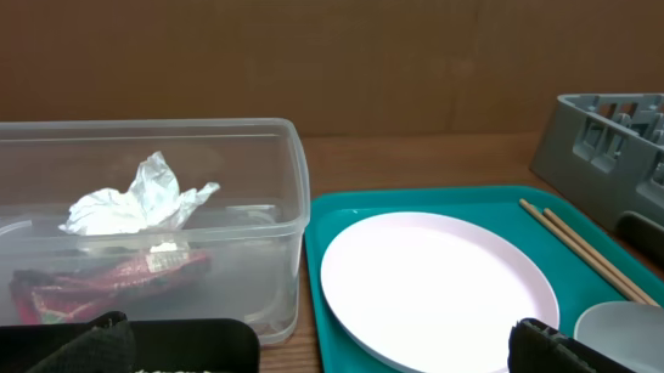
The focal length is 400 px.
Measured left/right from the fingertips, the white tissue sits 7 in to the left.
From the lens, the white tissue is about 13 in away.
